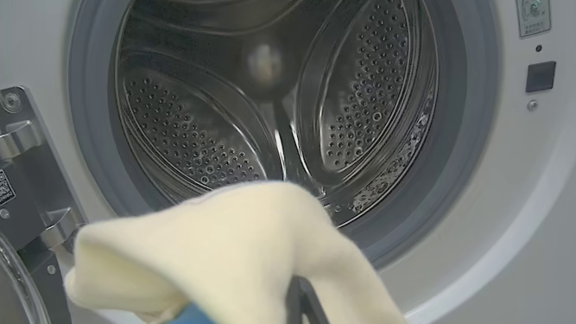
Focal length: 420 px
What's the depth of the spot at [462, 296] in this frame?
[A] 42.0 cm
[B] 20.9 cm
A
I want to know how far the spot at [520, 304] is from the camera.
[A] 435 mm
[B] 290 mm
A
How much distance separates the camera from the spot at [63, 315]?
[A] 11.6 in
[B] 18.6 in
A
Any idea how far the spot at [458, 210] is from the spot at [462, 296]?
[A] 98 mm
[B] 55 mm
A
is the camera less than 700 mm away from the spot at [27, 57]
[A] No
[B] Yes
B
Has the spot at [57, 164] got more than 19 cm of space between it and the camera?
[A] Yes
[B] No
A
